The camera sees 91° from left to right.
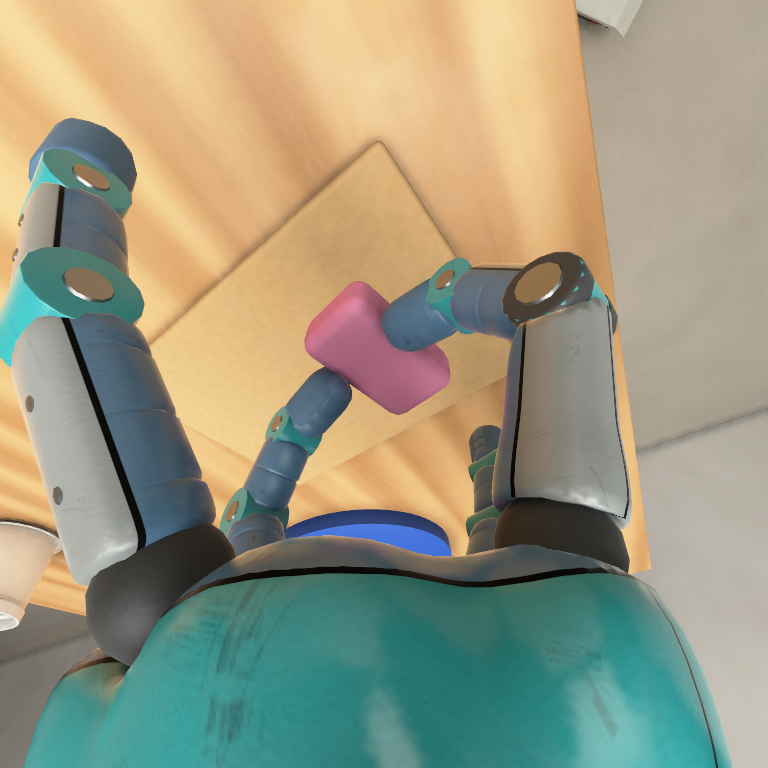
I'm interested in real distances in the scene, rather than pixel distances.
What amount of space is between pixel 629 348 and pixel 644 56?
841mm

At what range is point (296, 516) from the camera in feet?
1.505

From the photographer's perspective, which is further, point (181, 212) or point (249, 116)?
point (181, 212)

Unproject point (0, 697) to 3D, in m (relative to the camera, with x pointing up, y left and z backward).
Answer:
(-2.427, 2.969, -2.927)

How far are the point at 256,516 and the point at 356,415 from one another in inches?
8.86

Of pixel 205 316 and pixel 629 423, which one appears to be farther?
pixel 629 423

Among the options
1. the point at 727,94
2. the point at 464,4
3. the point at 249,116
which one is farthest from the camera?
the point at 727,94

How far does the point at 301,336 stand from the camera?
26.9 centimetres

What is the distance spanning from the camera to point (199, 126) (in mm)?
188

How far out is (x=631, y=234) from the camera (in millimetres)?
1035

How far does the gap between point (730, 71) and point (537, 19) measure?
1043 millimetres

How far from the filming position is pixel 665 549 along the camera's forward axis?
4.908 ft

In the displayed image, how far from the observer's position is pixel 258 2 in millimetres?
160

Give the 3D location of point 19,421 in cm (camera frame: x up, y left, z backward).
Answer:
(-3.1, 30.4, -31.5)

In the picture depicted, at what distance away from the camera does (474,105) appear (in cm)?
19.1

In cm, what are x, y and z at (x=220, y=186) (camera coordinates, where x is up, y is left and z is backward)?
(10.8, 9.0, -20.7)

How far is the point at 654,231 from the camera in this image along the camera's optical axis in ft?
3.392

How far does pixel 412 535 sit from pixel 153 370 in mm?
461

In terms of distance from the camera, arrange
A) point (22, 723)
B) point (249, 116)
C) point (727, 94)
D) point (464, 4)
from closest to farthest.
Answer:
point (464, 4)
point (249, 116)
point (727, 94)
point (22, 723)

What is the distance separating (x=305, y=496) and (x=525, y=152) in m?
0.377

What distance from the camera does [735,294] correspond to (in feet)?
3.939

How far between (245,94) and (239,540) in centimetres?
19.9

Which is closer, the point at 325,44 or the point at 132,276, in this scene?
the point at 325,44
